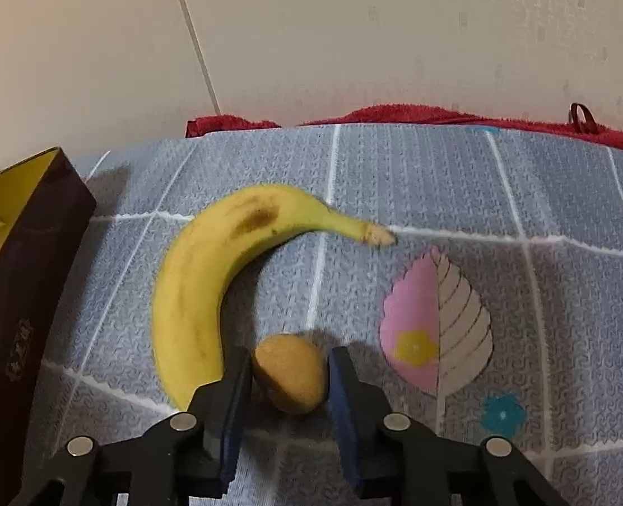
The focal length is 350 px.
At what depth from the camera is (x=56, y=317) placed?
156mm

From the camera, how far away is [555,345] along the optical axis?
11.8cm

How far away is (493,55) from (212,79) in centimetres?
21.8

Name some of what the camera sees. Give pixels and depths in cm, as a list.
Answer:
- small brown kiwi (291, 379): 10.6 cm
- grey mat (548, 322): 12.5 cm

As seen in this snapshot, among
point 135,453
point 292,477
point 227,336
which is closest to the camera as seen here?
point 135,453

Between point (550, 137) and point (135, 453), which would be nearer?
point (135, 453)

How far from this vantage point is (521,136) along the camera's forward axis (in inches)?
7.65

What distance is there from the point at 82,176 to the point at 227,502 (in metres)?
0.276

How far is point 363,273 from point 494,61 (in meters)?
0.191

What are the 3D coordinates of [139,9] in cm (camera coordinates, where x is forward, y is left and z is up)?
(19.3, 12.9, 19.2)

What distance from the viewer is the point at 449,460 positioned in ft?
0.214

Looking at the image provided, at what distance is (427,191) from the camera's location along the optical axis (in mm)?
181

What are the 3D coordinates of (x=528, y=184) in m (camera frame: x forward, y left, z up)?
(0.172, -0.129, 0.041)

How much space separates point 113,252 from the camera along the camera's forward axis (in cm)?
18.0

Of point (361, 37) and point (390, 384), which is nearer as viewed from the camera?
point (390, 384)

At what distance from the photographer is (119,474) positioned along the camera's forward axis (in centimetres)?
5.7

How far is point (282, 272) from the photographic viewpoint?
6.25 inches

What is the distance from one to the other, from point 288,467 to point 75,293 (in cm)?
15.2
